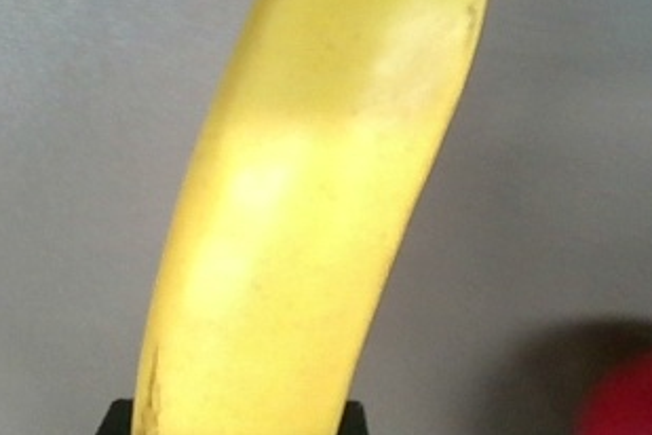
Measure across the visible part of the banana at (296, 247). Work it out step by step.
True size ≈ 3.4 cm
Edge pixels: (176, 213), (387, 273)
Apparent size = √((387 − 176)² + (273 − 213)²) = 219 px
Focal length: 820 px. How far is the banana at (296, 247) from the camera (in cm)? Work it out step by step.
Depth = focal length × true size / apparent size = 820 × 3.4 / 219 = 12.7 cm
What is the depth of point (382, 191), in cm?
12.2
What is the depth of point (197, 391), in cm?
12.5
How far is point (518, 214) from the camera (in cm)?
26.1
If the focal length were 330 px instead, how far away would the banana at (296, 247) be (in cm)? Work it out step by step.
Depth = focal length × true size / apparent size = 330 × 3.4 / 219 = 5.1 cm
